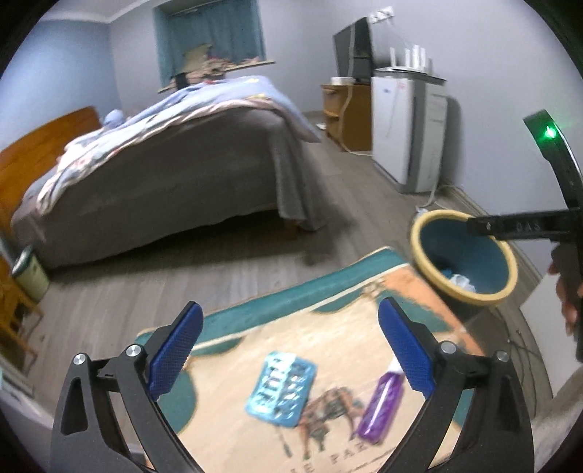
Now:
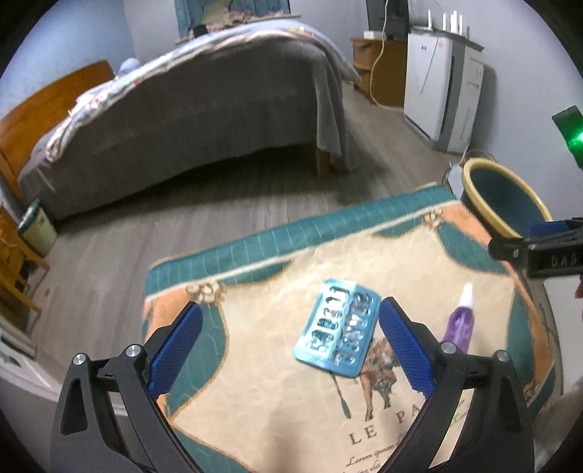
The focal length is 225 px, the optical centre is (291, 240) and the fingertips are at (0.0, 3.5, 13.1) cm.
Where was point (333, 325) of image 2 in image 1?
[275, 388]
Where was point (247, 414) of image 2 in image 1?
[211, 452]
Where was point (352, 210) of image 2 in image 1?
[296, 290]
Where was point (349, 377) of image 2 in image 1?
[288, 427]
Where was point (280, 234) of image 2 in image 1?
[236, 314]
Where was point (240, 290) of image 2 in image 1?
[205, 360]
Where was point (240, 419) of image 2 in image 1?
[206, 455]
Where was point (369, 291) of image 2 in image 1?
[305, 362]
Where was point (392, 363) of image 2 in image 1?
[327, 417]
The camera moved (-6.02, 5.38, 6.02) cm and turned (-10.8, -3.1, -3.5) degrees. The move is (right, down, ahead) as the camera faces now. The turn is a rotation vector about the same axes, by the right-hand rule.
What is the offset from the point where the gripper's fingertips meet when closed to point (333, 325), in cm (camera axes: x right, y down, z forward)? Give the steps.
Same point in image 1: (275, 388)
Lens distortion: too large to triangulate
Estimated depth: about 21.0 cm
Right of the camera: about 4.2 cm
Down from the camera: about 8.5 cm
From the fingertips = (right, down, depth) - fingertips = (4.2, 8.5, 21.0) - (0.0, 3.5, 13.1) = (4.2, 5.0, 7.9) cm
Between the fingers? no
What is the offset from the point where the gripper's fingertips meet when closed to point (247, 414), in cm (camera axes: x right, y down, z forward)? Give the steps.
Same point in image 1: (211, 452)
Lens distortion: too large to triangulate
Estimated depth: about 16.7 cm
Right of the camera: about -4.3 cm
Down from the camera: about 16.9 cm
From the fingertips = (right, down, depth) - fingertips = (-4.3, 16.9, 16.7) - (0.0, 3.5, 13.1) = (-4.3, 13.4, 3.6) cm
Between the fingers? no
